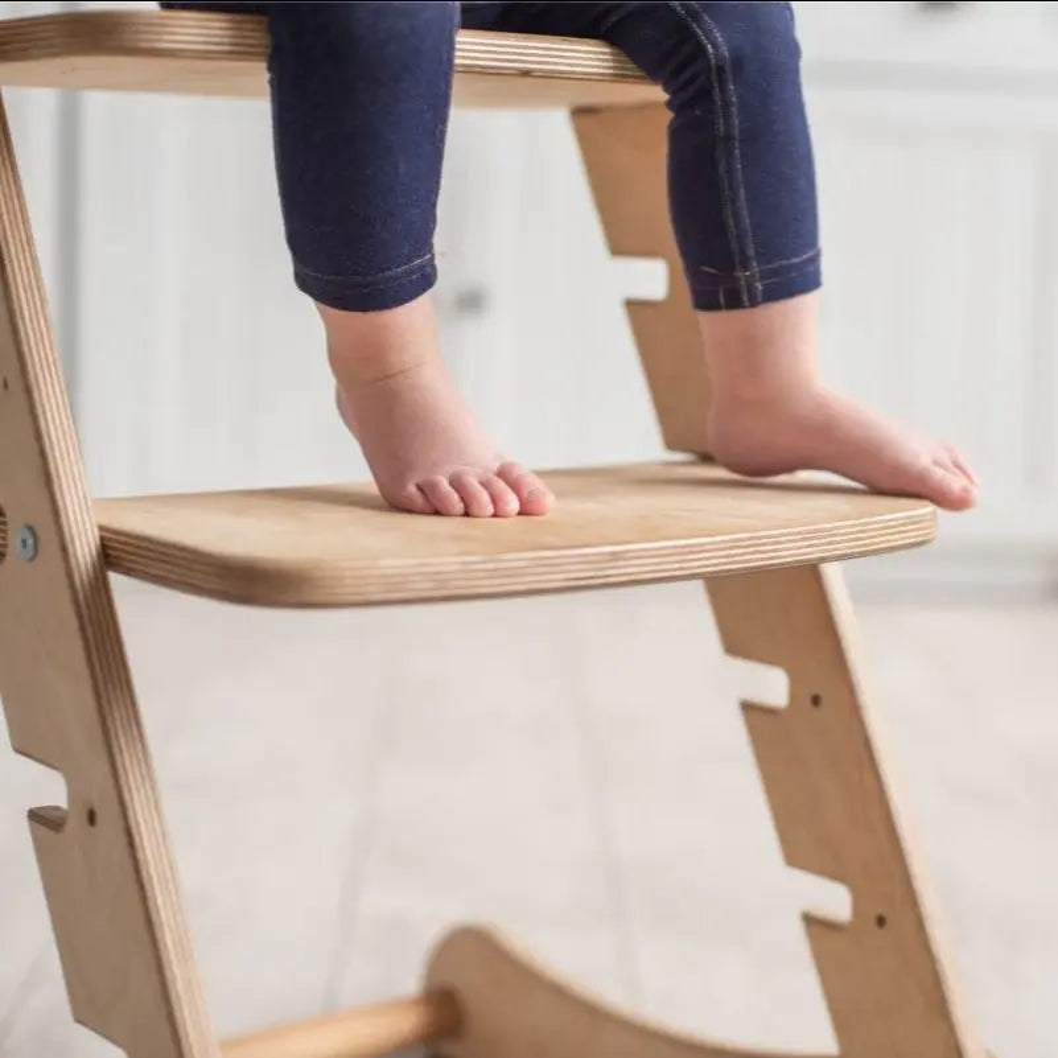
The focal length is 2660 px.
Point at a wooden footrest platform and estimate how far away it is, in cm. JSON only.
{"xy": [499, 554], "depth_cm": 117.1}
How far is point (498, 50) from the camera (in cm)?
132.6
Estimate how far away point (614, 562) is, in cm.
119.5
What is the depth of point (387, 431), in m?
1.356
